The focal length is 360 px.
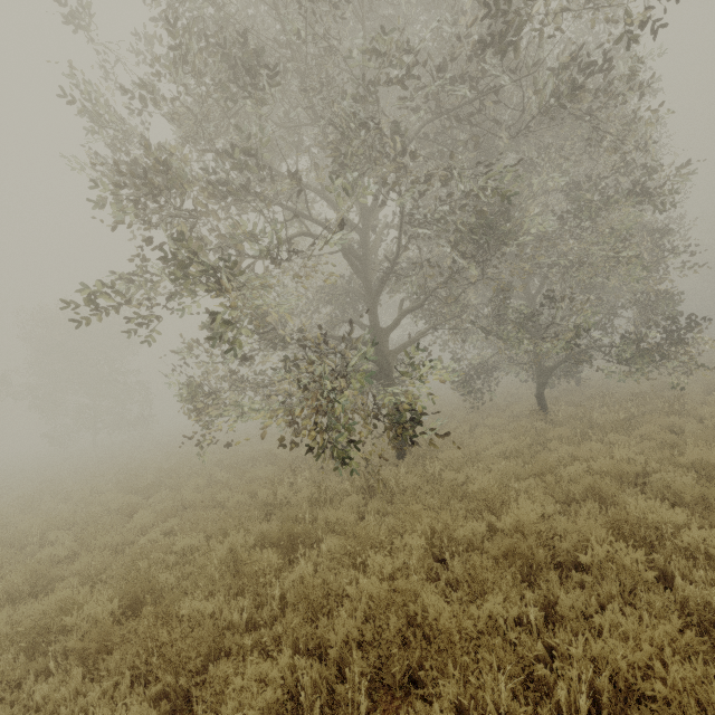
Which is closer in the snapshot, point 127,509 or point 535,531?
point 535,531

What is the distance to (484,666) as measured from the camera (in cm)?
300

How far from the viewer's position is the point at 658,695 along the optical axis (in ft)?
7.76

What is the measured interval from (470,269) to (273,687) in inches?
324

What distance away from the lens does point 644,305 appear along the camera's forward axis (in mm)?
12656

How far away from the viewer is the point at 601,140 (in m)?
7.12

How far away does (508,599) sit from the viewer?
394cm

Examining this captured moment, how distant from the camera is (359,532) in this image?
5375 mm

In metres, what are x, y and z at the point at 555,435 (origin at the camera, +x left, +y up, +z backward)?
(-5.41, -2.12, -9.75)

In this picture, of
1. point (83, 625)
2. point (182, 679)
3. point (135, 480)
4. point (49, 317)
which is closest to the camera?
point (182, 679)

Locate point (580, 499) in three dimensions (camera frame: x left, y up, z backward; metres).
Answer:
(-3.83, -2.45, -6.14)

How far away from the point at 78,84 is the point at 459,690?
10.0m

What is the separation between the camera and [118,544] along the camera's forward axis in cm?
768

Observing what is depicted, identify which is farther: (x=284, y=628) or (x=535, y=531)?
(x=535, y=531)

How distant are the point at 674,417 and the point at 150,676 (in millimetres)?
12338

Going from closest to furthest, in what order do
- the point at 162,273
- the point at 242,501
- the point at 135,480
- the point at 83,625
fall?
the point at 83,625 → the point at 162,273 → the point at 242,501 → the point at 135,480

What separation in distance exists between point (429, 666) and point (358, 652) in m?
0.71

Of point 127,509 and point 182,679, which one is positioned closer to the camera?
point 182,679

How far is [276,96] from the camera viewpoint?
8344mm

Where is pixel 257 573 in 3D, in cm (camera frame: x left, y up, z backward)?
(144, -311, -514)

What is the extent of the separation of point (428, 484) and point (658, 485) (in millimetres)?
4020

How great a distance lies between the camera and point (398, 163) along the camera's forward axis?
23.8 ft
